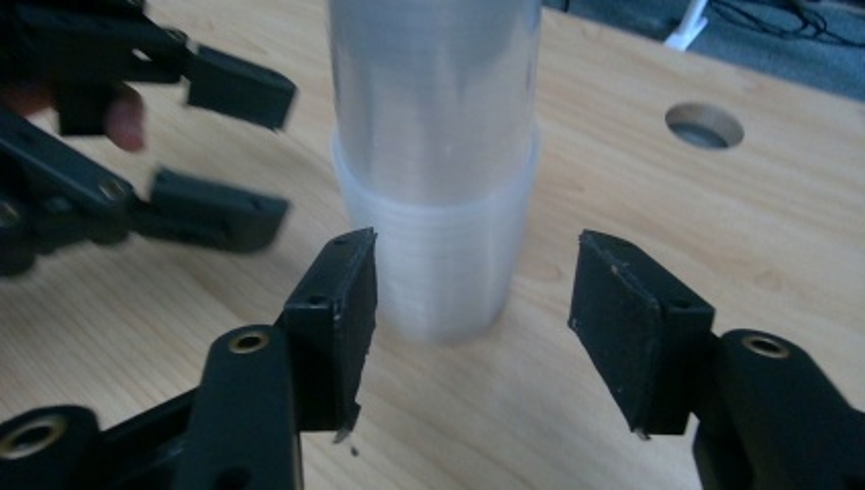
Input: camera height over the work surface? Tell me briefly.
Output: The camera is at 19.6 centimetres.
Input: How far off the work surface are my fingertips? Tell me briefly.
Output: The tips are 10.2 centimetres up.
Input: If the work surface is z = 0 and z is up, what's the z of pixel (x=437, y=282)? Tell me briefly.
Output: Its height is 5.5 centimetres.
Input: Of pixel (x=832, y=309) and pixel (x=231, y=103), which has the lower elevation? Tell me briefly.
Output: It's pixel (x=832, y=309).
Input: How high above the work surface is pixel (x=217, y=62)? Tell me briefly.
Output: Its height is 9.9 centimetres.
